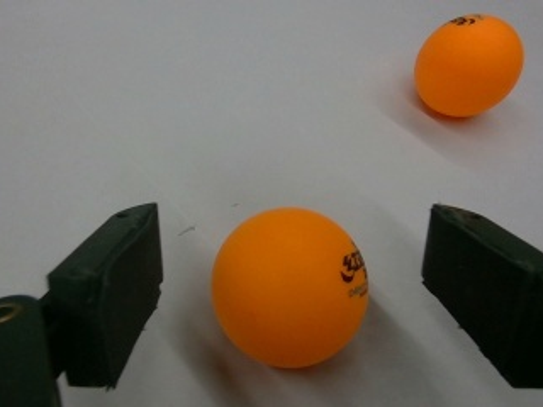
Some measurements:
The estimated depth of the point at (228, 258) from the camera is 8.9 centimeters.
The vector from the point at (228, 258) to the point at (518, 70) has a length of 13.5 centimeters.
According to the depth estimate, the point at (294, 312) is 8.1 centimeters from the camera.
